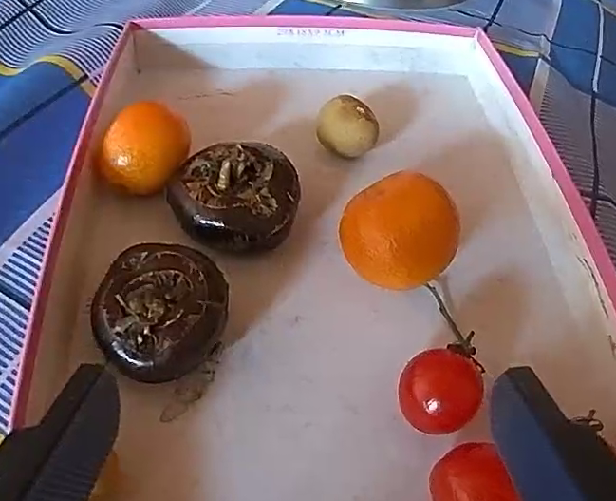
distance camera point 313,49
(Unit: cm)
28.6 cm

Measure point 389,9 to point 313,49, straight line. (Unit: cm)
9.9 cm

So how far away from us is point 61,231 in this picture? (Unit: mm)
180 mm

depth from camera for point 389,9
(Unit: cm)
35.2 cm

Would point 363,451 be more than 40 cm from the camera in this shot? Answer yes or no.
no

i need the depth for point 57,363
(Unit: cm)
16.6 cm

